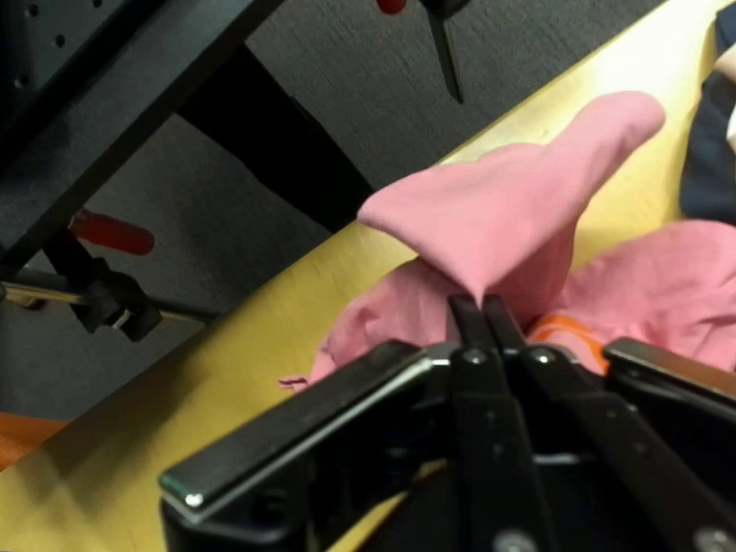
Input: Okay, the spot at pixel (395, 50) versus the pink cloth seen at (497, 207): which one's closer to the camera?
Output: the pink cloth seen at (497, 207)
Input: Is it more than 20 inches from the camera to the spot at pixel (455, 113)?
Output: yes
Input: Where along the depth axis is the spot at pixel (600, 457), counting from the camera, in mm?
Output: about 88 millimeters
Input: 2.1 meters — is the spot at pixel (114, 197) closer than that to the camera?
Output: yes
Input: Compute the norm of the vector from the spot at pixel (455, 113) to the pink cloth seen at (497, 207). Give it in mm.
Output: about 1039 millimeters
